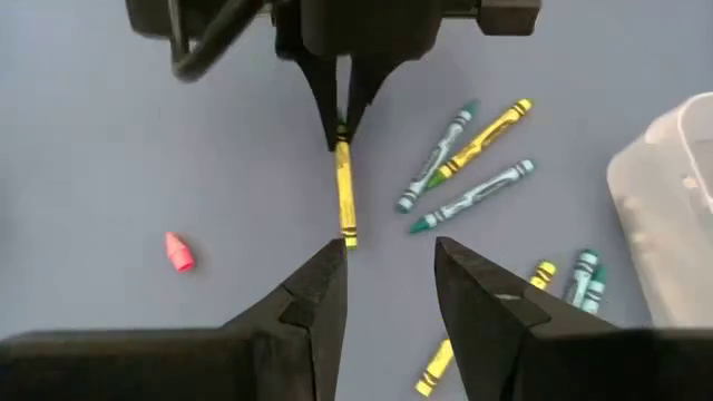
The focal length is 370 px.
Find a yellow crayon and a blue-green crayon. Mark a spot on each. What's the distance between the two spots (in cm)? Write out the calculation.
Yellow crayon: pixel (520, 107), depth ≈ 23.8 cm
Blue-green crayon: pixel (457, 127), depth ≈ 23.8 cm
Difference in the image plane ≈ 4.4 cm
Depth difference = 23.8 − 23.8 = 0.0 cm
Straight-line distance = √(difference in the image plane² + depth difference²) = √(4.4² + 0.0²) = 4.4 cm
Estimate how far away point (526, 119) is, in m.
0.242
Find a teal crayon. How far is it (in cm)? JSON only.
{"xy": [587, 261], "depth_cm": 21.4}
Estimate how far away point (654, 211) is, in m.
0.192
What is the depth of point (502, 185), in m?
0.231
